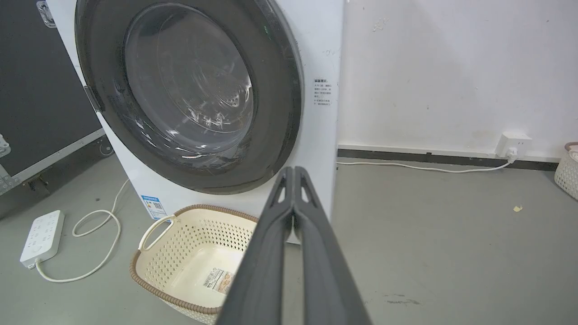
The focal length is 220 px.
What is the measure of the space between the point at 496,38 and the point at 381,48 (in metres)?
0.375

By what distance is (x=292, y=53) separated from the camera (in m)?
0.327

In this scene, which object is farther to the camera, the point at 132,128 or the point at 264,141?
the point at 132,128

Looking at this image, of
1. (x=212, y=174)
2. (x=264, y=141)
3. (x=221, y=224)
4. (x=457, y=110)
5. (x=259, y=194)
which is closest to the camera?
(x=264, y=141)

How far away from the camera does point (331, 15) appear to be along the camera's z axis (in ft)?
1.077

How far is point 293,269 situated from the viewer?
611mm

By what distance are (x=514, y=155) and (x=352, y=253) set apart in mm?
798

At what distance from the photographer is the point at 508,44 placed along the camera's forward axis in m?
0.705

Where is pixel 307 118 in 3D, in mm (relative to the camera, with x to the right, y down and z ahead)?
(37, -81, 426)

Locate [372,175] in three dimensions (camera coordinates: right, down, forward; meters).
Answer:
(0.366, 0.064, 0.951)

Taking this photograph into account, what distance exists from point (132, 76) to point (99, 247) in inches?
23.90

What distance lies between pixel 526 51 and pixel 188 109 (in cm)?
109.9

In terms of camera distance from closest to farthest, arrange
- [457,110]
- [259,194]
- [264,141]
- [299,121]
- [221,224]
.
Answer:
[299,121]
[264,141]
[259,194]
[221,224]
[457,110]

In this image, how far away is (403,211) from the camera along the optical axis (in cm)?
76.9

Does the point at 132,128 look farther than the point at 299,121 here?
Yes

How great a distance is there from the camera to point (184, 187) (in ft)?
1.888

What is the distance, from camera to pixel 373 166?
3.287ft

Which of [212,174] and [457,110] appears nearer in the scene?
[212,174]

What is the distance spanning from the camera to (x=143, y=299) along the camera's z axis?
0.567 m

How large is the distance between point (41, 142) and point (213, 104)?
0.993 metres

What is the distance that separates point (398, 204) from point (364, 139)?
0.329 metres

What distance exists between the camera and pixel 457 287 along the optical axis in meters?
0.543

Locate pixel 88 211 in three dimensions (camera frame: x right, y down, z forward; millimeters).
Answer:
(-821, 208, 879)
